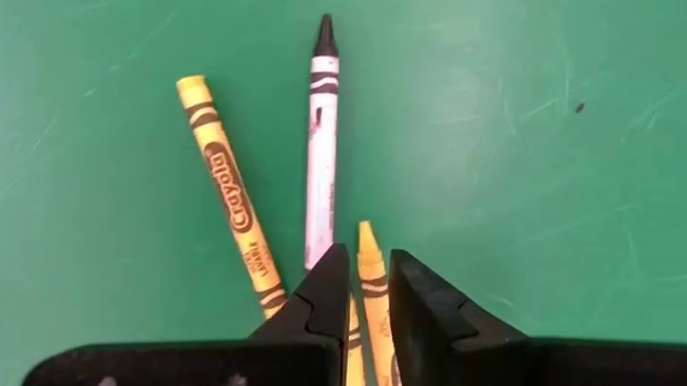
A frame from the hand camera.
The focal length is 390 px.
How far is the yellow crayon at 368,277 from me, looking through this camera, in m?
Roughly 0.128m.
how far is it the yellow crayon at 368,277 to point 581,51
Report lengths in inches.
It's about 4.0in.
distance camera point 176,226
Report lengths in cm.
It's 12.6cm away.
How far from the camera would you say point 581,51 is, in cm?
I'd estimate 13.0cm.
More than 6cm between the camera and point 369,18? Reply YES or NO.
YES
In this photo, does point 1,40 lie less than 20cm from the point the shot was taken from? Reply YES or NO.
YES
